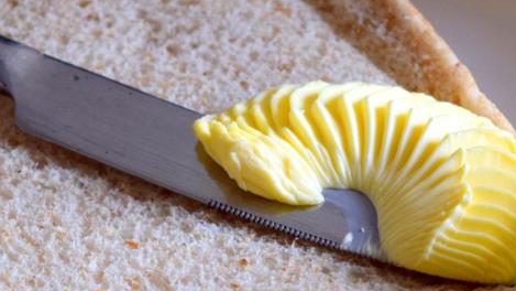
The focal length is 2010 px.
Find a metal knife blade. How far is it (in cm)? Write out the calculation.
Pixel: (166, 151)
Opposite edges: (8, 77), (380, 250)
Size in the image = √((380 - 8)² + (250 - 77)²) = 410 px
Real size ≈ 7.2 cm
Distance from the camera = focal length · real size / size in the image = 2010 · 7.2 / 410 = 35.3 cm
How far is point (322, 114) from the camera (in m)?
0.34
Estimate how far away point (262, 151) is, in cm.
34.1
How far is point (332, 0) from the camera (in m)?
0.40
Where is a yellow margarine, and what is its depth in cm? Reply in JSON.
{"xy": [399, 168], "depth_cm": 33.9}
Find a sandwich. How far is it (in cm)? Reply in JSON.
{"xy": [130, 270], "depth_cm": 33.8}
